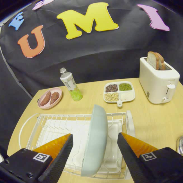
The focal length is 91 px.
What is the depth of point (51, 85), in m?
0.76
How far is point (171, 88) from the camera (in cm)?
26.2
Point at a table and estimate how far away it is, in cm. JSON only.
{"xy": [161, 122], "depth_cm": 30.0}
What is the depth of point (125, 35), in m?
0.39
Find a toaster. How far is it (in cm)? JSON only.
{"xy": [158, 80], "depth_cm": 27.8}
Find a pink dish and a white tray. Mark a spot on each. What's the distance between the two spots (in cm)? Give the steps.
Pink dish: pixel (50, 98), depth ≈ 57.5 cm
White tray: pixel (119, 92), depth ≈ 47.5 cm
Offset across the image ≈ 44.1 cm
Depth offset = 57.5 - 47.5 = 10.0 cm
Distance = √(offset across the image² + depth offset²) = √(44.1² + 10.0²) = 45.2 cm
